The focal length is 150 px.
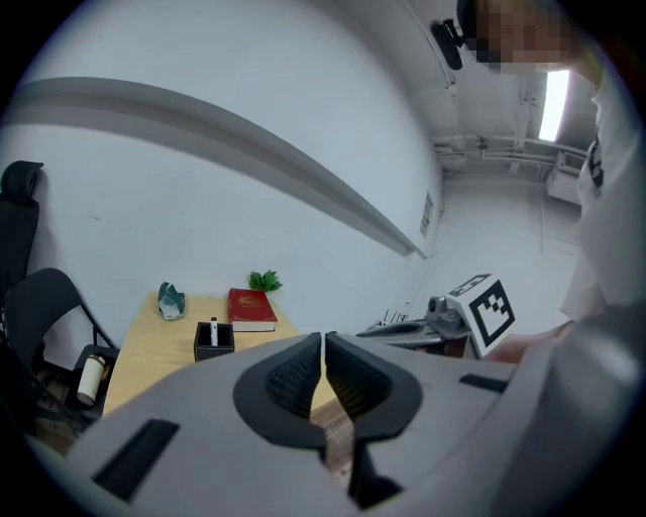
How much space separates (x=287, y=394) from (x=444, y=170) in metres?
3.51

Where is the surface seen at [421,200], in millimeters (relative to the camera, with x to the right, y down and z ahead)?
(1192, -711, 1604)

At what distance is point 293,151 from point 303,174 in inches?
7.47

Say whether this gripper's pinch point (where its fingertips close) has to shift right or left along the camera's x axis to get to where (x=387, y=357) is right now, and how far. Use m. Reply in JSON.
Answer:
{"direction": "right", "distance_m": 0.024}

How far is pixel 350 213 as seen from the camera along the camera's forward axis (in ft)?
3.61

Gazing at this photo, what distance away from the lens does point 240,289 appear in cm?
71.5

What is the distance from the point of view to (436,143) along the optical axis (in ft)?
5.55

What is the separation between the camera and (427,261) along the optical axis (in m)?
2.30

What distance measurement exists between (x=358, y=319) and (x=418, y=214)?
4.623ft

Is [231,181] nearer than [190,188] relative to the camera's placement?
No

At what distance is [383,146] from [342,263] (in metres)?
0.94

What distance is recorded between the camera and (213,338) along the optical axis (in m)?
0.29

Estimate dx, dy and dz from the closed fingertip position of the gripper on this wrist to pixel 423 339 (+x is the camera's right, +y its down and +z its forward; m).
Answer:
(0.097, 0.032, 0.022)

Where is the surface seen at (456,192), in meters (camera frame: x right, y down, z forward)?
(2.454, -1.224, 2.144)

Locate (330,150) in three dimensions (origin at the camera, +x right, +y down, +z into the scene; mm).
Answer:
(36, -547, 678)

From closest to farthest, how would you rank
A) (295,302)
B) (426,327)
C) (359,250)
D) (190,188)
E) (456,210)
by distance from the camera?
1. (426,327)
2. (190,188)
3. (295,302)
4. (359,250)
5. (456,210)

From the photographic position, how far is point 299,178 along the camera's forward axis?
780 mm

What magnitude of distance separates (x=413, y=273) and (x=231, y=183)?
2.48 metres

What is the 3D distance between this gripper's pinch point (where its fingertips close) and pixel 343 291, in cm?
119.1

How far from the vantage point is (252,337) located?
19.29 inches

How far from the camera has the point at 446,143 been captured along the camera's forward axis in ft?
5.24

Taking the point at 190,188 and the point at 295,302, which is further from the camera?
the point at 295,302

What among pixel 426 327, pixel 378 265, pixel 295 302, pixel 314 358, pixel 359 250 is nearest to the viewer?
pixel 314 358

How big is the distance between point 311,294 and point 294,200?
62.8 centimetres

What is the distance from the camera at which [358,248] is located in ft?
4.14

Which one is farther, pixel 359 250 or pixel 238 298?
pixel 359 250

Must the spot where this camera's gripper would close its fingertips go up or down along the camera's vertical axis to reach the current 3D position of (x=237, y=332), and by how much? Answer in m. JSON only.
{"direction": "down", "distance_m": 0.218}
